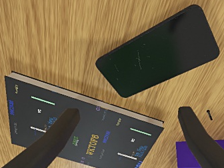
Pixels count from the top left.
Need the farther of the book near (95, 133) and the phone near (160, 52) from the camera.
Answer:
book
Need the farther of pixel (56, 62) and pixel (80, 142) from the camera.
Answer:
pixel (80, 142)
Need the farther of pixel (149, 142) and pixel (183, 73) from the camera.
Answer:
pixel (149, 142)
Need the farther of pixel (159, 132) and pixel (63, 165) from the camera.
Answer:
pixel (63, 165)
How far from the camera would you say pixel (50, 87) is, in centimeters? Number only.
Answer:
27.4
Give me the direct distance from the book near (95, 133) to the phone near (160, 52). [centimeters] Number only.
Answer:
17.8
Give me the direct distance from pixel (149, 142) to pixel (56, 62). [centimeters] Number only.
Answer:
19.1
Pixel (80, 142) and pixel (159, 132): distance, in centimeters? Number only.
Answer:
14.4
